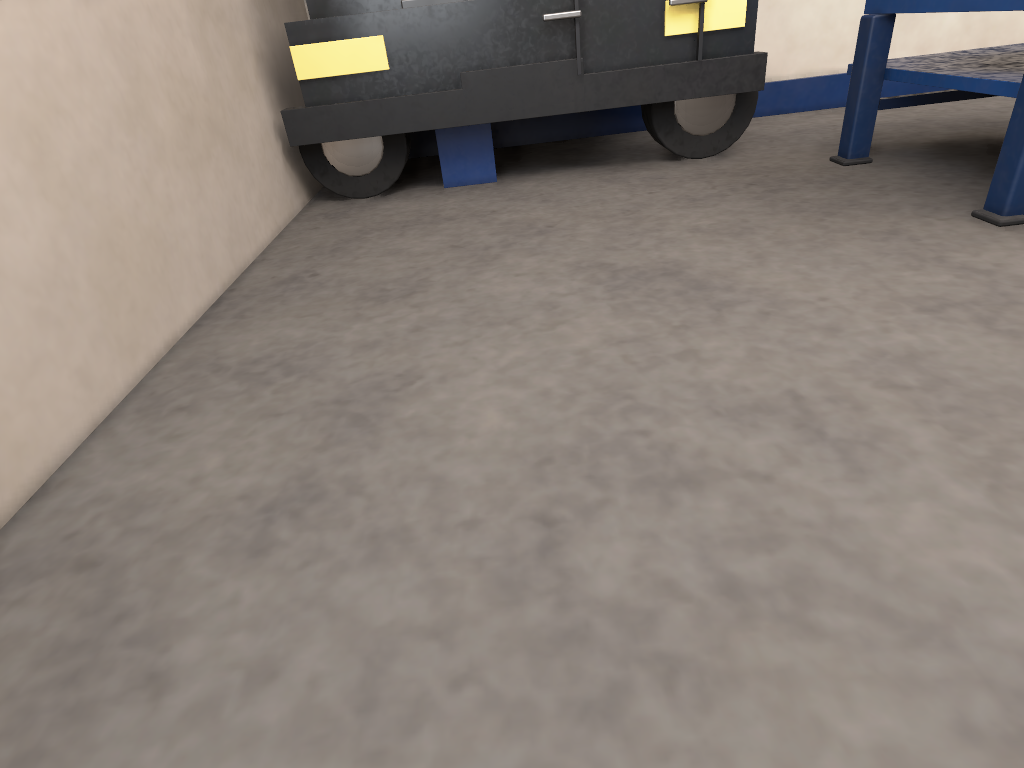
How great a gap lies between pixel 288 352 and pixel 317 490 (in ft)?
1.898

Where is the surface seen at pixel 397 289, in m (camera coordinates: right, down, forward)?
(-0.337, -0.278, 1.769)

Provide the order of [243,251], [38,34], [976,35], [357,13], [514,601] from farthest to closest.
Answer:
[976,35]
[357,13]
[243,251]
[38,34]
[514,601]

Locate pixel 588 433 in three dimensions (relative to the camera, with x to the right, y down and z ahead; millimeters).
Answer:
(136, 88, 1072)

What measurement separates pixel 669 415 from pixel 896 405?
0.387 m

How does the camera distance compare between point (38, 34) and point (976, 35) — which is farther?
point (976, 35)

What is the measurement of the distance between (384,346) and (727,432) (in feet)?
2.683

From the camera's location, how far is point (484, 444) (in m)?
1.076

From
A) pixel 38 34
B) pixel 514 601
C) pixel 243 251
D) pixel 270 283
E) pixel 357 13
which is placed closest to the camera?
pixel 514 601

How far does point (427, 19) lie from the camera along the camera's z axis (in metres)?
2.339

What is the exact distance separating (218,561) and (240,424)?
0.388 meters

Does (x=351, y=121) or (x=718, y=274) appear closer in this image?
(x=718, y=274)

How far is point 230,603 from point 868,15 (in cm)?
274.0

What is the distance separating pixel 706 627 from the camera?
718mm

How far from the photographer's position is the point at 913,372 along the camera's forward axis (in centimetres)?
112.9

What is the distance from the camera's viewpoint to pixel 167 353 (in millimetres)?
1551

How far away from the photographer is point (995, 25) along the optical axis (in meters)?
3.383

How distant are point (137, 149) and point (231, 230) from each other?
1.597 ft

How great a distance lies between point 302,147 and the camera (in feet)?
8.748

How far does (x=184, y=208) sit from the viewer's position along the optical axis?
172.0 cm

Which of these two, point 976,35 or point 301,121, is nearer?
point 301,121

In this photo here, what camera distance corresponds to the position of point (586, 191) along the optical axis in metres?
2.501

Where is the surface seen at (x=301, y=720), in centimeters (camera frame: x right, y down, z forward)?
(-23.5, 37.6, 67.2)
